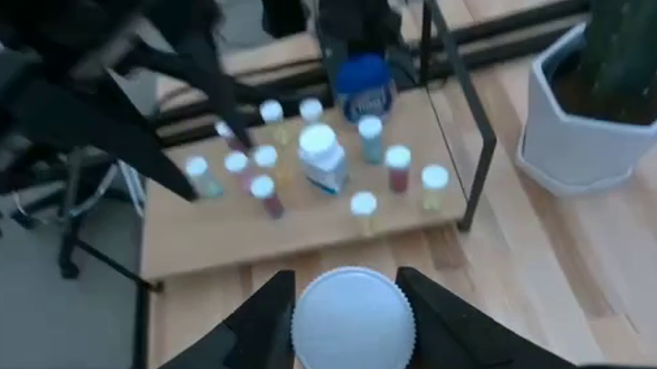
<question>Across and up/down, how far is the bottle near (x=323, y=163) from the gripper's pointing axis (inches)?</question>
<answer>1 inch to the right; 2 inches down</answer>
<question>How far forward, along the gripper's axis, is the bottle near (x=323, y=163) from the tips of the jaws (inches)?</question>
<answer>approx. 14 inches</answer>
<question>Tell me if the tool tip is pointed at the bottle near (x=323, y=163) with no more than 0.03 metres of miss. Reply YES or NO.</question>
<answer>NO</answer>
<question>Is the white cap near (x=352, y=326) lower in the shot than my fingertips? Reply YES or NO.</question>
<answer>YES</answer>
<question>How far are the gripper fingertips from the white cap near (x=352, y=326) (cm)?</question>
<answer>approx. 2 centimetres</answer>
